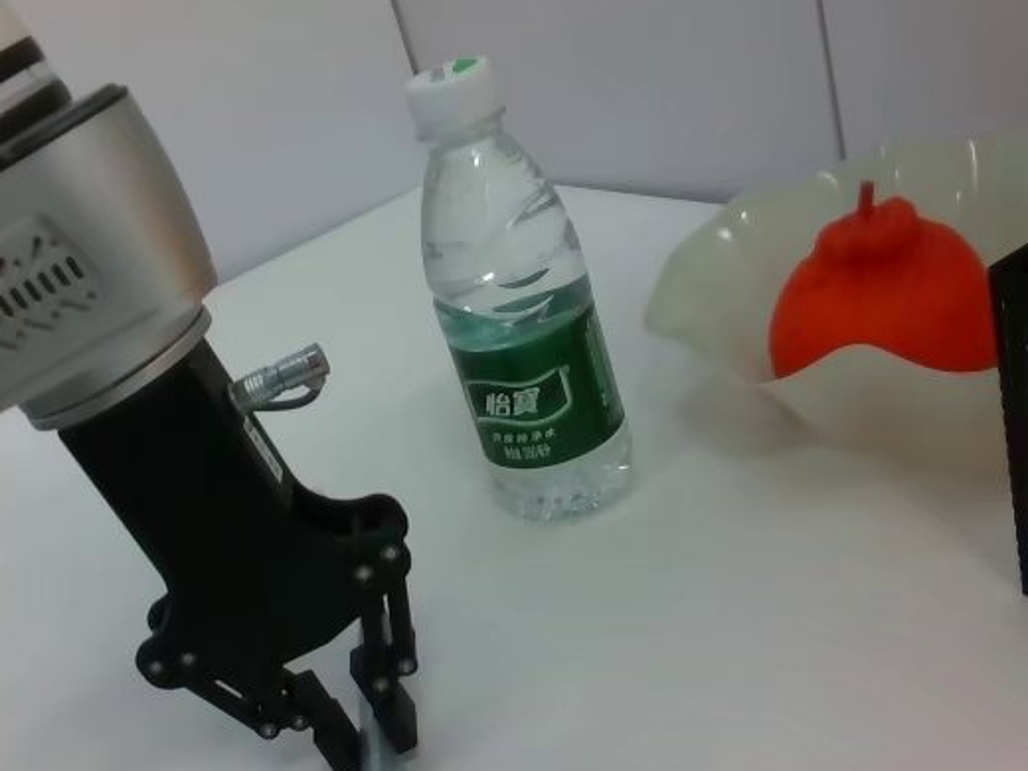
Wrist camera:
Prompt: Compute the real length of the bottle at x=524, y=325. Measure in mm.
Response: My estimate is 178 mm.

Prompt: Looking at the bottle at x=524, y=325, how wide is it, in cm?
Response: The bottle at x=524, y=325: about 5.8 cm.

